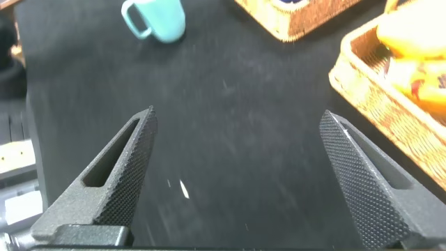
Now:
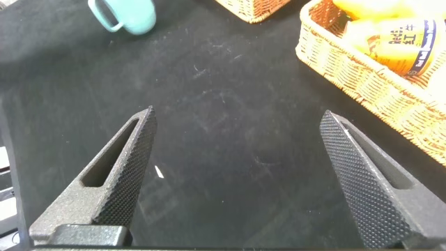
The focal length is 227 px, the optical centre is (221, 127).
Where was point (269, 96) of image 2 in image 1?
[299, 123]
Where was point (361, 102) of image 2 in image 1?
[395, 141]
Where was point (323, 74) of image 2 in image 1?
[356, 106]
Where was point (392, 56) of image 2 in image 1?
[435, 101]
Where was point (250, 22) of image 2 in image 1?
[283, 41]
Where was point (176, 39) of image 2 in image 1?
[206, 50]
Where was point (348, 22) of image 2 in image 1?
[391, 59]
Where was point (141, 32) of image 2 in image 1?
[169, 40]
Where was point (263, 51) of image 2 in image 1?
[294, 73]
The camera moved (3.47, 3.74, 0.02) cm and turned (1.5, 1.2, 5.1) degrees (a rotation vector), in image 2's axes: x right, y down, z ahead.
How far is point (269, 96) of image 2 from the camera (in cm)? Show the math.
Same point in image 1: (299, 123)
Lens distortion: small
Corrected for the turn = (299, 123) rotated by (-1.5, -1.2, -5.1) degrees = (293, 122)
Disparity in y = 122 - 96 = 26 px
Pixels from centre = 122 - 127 = -5 px
Depth = (focal length * move down - pixels from centre * move ahead) / disparity = (227 * 3.74 - (-5) * 0.02) / 26 = (848.98 - (-0.1)) / 26 = 849.08 / 26 = 32.7 cm
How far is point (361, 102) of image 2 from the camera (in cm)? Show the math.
Same point in image 1: (395, 141)
Lens distortion: small
Corrected for the turn = (395, 141) rotated by (-1.5, -1.2, -5.1) degrees = (389, 132)
Disparity in y = 132 - 102 = 30 px
Pixels from centre = 132 - 127 = 5 px
Depth = (focal length * move down - pixels from centre * move ahead) / disparity = (227 * 3.74 - 5 * 0.02) / 30 = (848.98 - 0.1) / 30 = 848.88 / 30 = 28.3 cm
